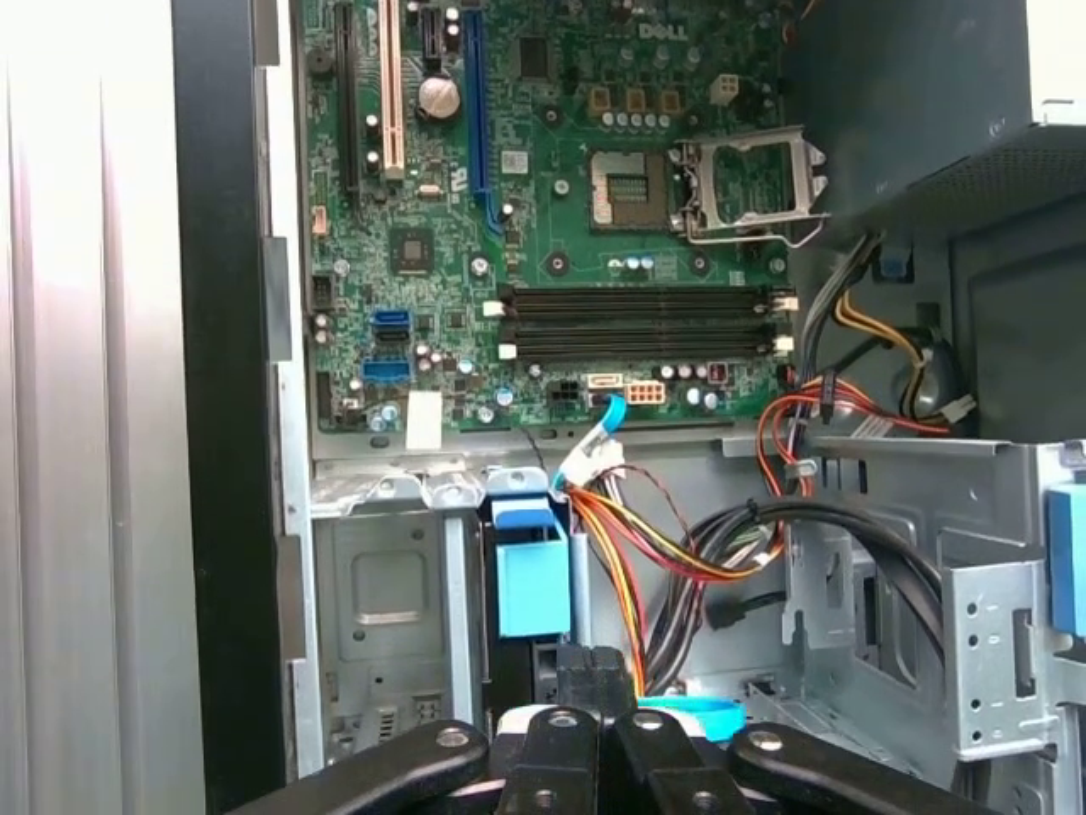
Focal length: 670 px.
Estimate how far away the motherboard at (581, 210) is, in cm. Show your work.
True size ≈ 24.0 cm
Opposite edges: (309, 217), (796, 206)
Apparent size = sqrt((796 - 309)^2 + (217 - 206)^2) = 487 px
Distance from the camera = focal length * true size / apparent size = 670 * 24.0 / 487 = 33.0 cm
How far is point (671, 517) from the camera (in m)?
0.356
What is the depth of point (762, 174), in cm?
34.9
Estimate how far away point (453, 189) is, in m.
0.326
